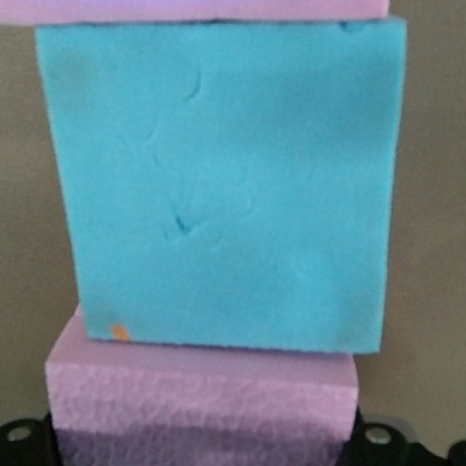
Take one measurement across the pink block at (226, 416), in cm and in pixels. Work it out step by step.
Actual size ≈ 5.7 cm
Edges: (52, 416), (355, 416)
Size in the image = 355 − 52 = 303 px
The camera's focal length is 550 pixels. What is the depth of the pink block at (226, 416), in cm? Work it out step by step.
Depth = focal length × actual size / size in the image = 550 × 5.7 / 303 = 10.3 cm
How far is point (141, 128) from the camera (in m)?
0.08
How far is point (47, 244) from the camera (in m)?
0.17
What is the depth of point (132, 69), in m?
0.08
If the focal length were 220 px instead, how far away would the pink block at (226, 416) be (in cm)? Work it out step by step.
Depth = focal length × actual size / size in the image = 220 × 5.7 / 303 = 4.1 cm
